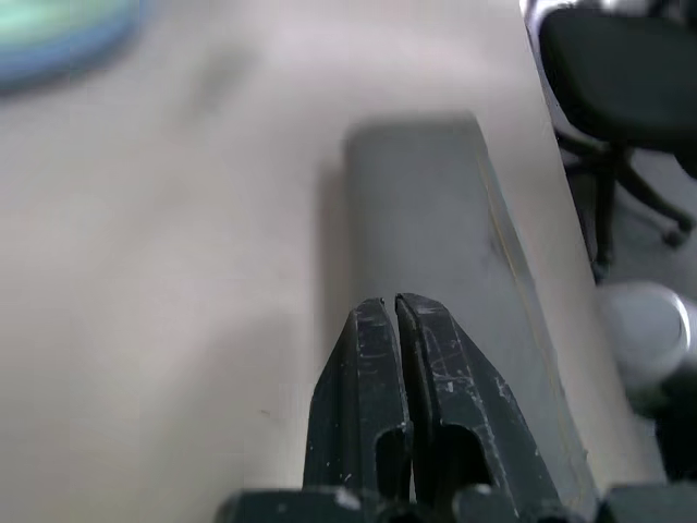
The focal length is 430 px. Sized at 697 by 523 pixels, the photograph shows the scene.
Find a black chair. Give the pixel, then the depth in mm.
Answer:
[621, 65], 850 mm

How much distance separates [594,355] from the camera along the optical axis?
0.155 m

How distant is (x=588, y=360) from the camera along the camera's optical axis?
0.153 meters

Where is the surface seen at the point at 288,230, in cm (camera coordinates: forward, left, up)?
(16.6, 2.3, 1.3)

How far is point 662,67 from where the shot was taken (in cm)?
87.0

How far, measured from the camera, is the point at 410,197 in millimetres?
160

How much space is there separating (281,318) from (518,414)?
0.098m

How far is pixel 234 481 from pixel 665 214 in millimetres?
1277

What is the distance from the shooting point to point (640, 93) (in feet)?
2.689

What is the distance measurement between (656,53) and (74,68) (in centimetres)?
109.7

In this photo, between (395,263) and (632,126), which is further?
(632,126)

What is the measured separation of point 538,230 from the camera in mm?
185

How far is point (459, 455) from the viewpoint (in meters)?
0.061

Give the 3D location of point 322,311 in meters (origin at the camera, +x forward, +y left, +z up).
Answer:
(0.151, 0.009, -0.016)

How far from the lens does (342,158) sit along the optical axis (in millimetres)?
188

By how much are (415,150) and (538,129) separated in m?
0.087

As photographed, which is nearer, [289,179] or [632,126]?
[289,179]

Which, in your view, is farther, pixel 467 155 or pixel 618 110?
pixel 618 110
